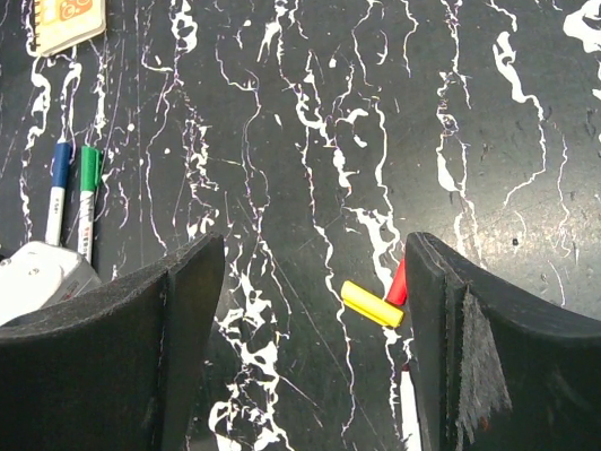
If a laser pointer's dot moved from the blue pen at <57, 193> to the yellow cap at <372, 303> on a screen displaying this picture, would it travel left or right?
right
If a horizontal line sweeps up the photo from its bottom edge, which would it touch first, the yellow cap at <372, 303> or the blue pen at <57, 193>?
the yellow cap
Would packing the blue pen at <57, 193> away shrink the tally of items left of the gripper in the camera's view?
yes
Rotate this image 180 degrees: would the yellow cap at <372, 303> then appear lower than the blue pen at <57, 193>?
no
